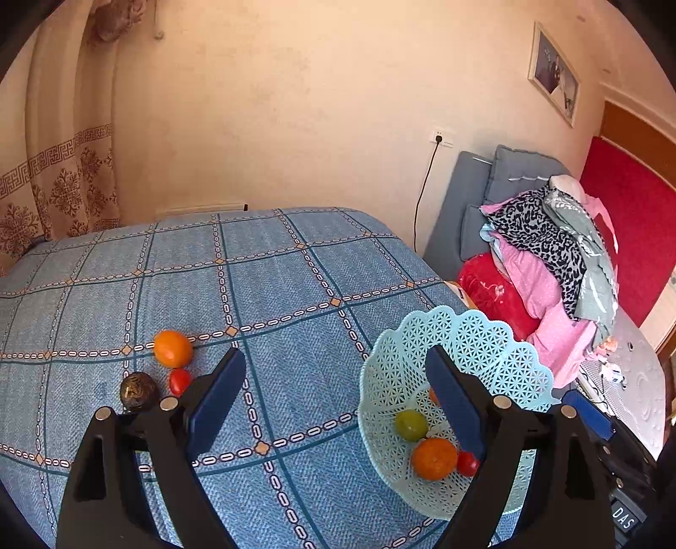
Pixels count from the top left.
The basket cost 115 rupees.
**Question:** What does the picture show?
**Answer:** Two dark gripper arms reach over a bed with a blue checked cover, where some fruit lies loose and some sits in a light blue lattice basket, with a pile of clothes on a chair behind.

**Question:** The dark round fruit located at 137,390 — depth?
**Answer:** about 16.2 cm

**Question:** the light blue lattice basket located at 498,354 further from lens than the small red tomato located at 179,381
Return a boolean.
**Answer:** true

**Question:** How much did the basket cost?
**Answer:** The basket cost 115 rupees.

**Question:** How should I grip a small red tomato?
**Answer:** Gently, without squeezing

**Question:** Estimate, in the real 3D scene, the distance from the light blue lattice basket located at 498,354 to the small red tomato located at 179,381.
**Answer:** about 32.8 cm

